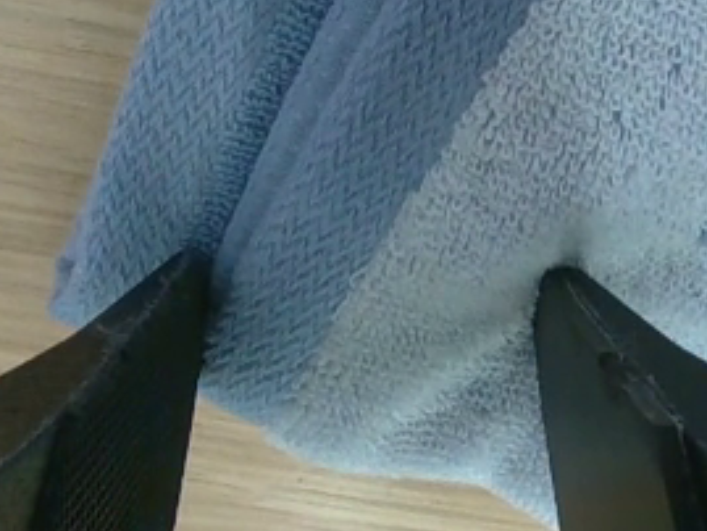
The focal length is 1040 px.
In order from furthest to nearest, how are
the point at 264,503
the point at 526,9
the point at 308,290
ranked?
the point at 264,503
the point at 308,290
the point at 526,9

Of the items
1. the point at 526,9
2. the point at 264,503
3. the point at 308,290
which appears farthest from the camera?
the point at 264,503

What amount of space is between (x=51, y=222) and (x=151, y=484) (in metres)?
0.054

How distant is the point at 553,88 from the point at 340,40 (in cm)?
2.8

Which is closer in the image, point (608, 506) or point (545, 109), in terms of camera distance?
point (608, 506)

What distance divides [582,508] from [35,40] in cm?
9.2

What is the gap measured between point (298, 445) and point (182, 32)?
0.214 feet

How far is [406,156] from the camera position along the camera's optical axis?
0.442 ft

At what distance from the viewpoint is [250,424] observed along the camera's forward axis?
6.24 inches

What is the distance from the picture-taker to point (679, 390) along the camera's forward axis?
96 mm

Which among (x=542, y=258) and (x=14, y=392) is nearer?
(x=14, y=392)

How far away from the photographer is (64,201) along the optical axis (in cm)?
15.2

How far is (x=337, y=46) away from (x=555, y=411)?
0.179 ft

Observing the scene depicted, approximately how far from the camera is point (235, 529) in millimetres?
188

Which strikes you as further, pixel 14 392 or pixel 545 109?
pixel 545 109

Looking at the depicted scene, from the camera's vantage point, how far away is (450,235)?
0.461 ft

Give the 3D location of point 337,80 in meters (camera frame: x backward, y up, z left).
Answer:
(-0.132, 0.024, 0.002)

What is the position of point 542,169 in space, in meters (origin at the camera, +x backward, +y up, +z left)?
(-0.135, 0.013, -0.025)

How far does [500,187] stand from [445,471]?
51mm

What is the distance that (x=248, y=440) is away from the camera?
6.94 inches

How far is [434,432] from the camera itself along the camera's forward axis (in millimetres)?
160

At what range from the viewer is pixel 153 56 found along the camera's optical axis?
0.432 feet

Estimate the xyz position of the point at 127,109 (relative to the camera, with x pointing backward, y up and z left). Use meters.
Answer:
(-0.136, 0.021, 0.030)
